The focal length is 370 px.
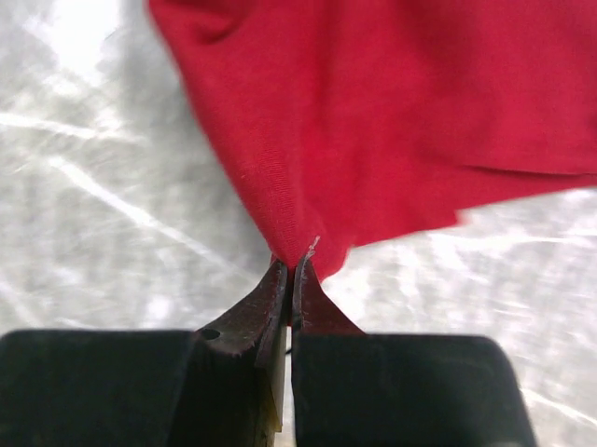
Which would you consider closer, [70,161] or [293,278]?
[293,278]

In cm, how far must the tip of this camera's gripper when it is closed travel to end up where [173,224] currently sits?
11.0

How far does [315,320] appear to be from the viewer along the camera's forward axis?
8.5 centimetres

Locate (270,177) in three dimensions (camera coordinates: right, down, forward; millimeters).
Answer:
(-13, -17, 138)

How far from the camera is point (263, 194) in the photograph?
0.450 feet

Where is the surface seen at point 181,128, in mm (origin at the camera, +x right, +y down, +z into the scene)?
(-74, -55, 217)

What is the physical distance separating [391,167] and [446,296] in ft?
0.425

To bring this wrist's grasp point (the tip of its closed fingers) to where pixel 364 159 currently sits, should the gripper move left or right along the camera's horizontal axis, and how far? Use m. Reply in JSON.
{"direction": "right", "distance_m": 0.045}

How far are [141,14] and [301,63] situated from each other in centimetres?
9.2

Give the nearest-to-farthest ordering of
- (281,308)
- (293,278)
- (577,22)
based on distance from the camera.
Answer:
1. (281,308)
2. (293,278)
3. (577,22)

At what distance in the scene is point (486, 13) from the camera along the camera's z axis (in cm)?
25.3

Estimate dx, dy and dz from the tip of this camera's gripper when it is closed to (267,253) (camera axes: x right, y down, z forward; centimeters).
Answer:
(-2.1, 0.3, 10.1)

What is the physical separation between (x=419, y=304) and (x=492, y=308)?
8.2 cm

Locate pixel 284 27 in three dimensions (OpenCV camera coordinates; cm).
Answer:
(-1.2, -11.1, 20.8)

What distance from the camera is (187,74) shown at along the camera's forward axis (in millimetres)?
182

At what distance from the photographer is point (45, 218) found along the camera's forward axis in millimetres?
203

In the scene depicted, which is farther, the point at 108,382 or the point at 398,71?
the point at 398,71

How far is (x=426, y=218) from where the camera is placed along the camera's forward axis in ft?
0.905

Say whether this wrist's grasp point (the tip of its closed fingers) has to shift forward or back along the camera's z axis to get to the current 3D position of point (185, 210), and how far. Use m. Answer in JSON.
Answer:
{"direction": "forward", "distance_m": 0.078}

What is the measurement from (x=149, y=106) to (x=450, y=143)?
203 mm

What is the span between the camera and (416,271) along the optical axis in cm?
29.5

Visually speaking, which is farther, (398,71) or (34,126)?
(398,71)

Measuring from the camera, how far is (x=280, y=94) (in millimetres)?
205

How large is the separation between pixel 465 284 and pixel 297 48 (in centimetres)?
23.4

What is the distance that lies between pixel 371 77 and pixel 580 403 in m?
0.438

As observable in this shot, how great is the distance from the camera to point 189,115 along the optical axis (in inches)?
8.52

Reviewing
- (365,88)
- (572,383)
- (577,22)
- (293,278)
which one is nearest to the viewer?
(293,278)
